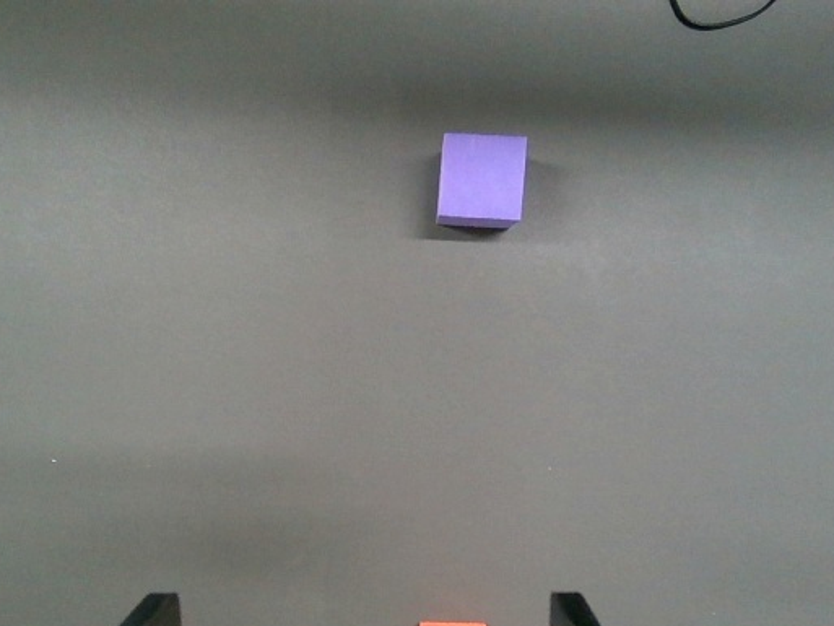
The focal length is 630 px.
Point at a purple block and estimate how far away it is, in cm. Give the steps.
Pixel: (482, 166)
Endpoints: (478, 226), (485, 135)
Size in pixels = sqrt((485 - 478)**2 + (226 - 135)**2) = 91 px
True size ~ 6.5 cm
Depth = focal length * true size / size in pixels = 630 * 6.5 / 91 = 45.0 cm
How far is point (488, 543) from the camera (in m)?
0.56
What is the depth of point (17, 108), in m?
0.53
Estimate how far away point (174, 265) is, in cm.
54.0
